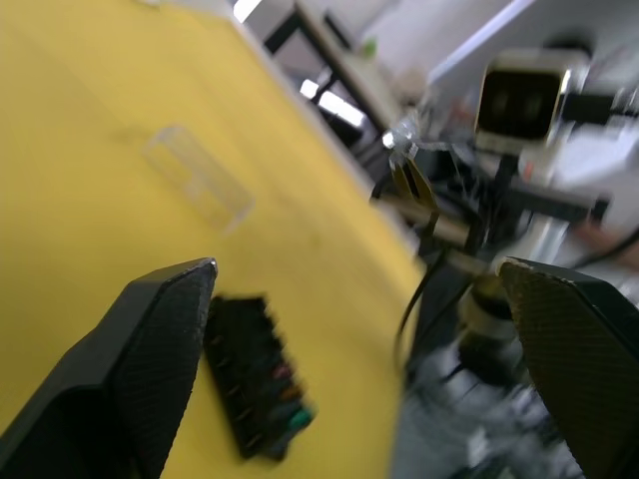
**Of the two, the spot at pixel x=549, y=296 and the spot at pixel x=536, y=85, which is closest to the camera?**
the spot at pixel x=549, y=296

**Is the spot at pixel x=145, y=14 more remote from the camera than the spot at pixel x=210, y=234? (Y/N)**
Y

**What's the camera's distance to the spot at pixel x=613, y=340?**
about 6.3cm

**quick q: the spot at pixel x=240, y=439 under 39cm from the cam? (Y/N)**
Y

**The spot at pixel x=497, y=190 — depth?**
about 22.7cm

